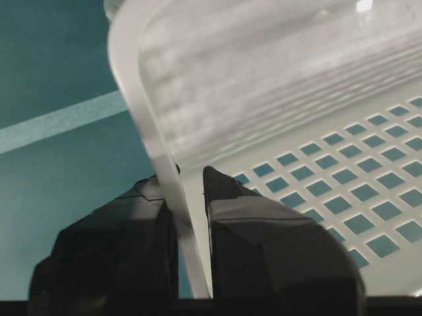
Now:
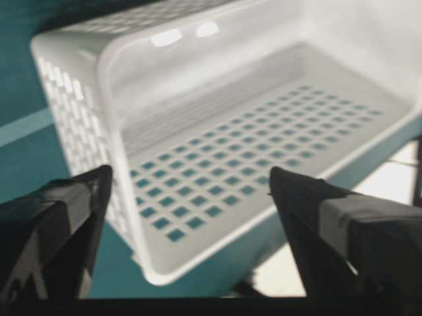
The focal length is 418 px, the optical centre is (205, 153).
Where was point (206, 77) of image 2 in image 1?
[345, 59]
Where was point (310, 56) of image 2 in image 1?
out of view
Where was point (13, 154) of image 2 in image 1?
[75, 143]
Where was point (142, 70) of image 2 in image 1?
[251, 44]
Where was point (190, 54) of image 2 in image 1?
[326, 24]
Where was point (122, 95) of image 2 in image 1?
[220, 78]
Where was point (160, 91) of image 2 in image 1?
[275, 75]
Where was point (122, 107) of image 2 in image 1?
[219, 94]
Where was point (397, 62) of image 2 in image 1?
out of view
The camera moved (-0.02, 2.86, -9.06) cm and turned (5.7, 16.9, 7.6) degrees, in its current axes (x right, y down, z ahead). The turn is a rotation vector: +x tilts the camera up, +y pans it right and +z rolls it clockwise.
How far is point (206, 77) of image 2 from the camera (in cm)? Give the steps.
Same point in image 1: (345, 59)
Lens distortion: small
With the camera's turn undone = (345, 59) rotated by (-5.7, -16.9, -7.6) degrees = (206, 97)
Parallax in y = 97 - 77 = 20 px
Pixels from centre = 97 - 153 = -56 px
Depth = (focal length · move down - pixels from centre · move ahead) / parallax = (418 · 2.86 - (-56) · (-9.06)) / 20 = (1195.48 - 507.36) / 20 = 688.12 / 20 = 34.4 cm
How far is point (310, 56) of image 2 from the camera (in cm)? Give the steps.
Same point in image 1: out of view, so can't triangulate
Estimated depth ≈ 38.9 cm
